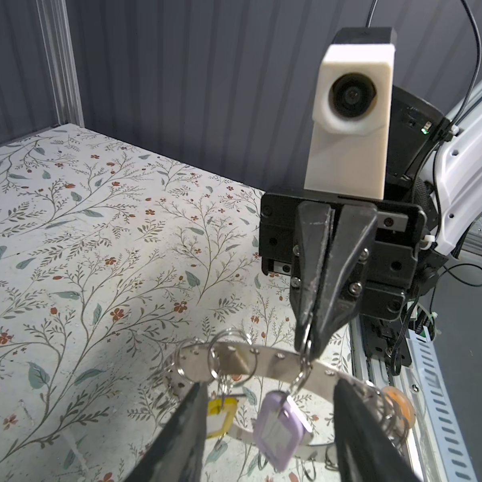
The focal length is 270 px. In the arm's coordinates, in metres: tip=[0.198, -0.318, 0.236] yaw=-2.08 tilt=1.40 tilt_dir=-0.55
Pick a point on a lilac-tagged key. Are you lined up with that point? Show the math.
Lilac-tagged key: at (280, 434)
Spot straight below the gripper: (249, 439)
Error right in the picture ≈ 0.011 m
Error up in the picture ≈ -0.002 m
Picture right, in the arm's axes = (cos(yaw), sin(yaw)) = (cos(-2.08), sin(-2.08)) = (-0.487, -0.873)
Picture up, in the arm's axes = (-sin(yaw), cos(yaw)) = (0.873, -0.487)
Move = error right * picture right + error up * picture up = 0.011 * (-0.487, -0.873) + (-0.002) * (0.873, -0.487) = (-0.007, -0.009) m
Goal = tip + move = (0.198, -0.318) + (-0.007, -0.009) = (0.191, -0.327) m
Length of the move = sqrt((-0.007)^2 + (-0.009)^2) = 0.011 m
Lined up (within 0.02 m)? 0.011 < 0.02, so yes
